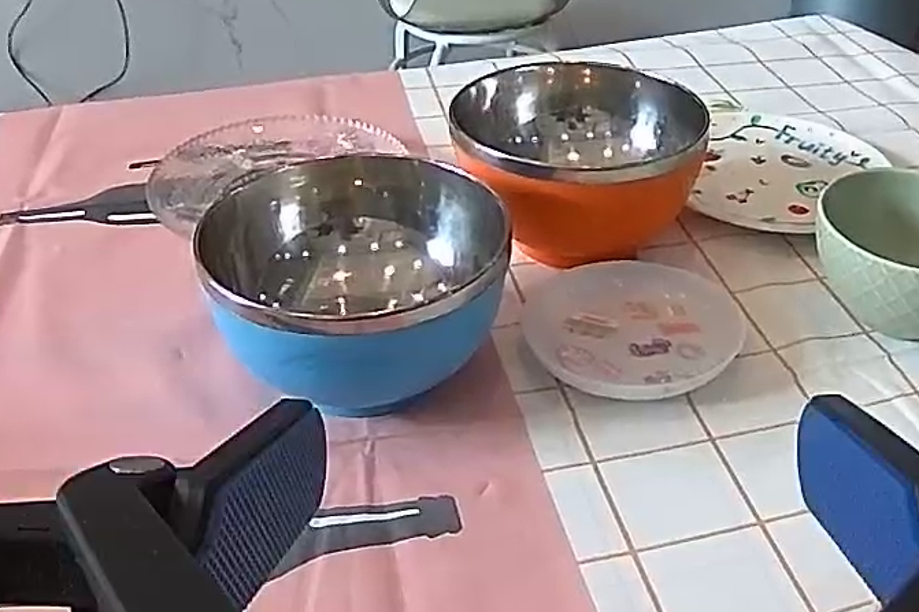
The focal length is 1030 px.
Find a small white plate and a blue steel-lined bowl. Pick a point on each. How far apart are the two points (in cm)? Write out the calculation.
Small white plate: pixel (636, 327), depth ≈ 45.2 cm
Blue steel-lined bowl: pixel (354, 279), depth ≈ 41.3 cm
Gap across the image ≈ 12.1 cm
Depth gap = 45.2 − 41.3 = 3.9 cm
Total distance = √(gap across the image² + depth gap²) = √(12.1² + 3.9²) = 12.7 cm
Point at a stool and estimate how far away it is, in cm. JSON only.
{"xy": [473, 4], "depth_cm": 144.8}
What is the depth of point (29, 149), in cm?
59.6
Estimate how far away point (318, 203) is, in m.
0.43
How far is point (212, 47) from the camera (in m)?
1.64
